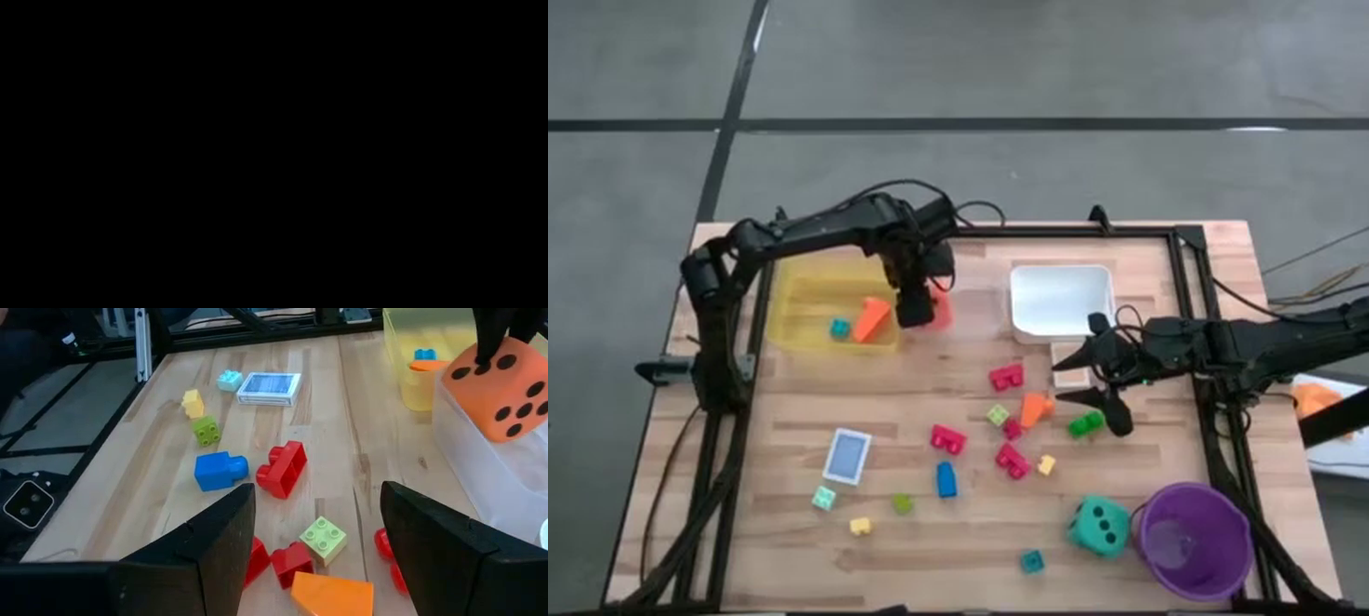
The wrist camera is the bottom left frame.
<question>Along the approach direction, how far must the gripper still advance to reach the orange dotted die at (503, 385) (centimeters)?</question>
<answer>around 18.8cm</answer>
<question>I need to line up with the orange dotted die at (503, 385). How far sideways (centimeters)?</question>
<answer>18.3cm to the right</answer>
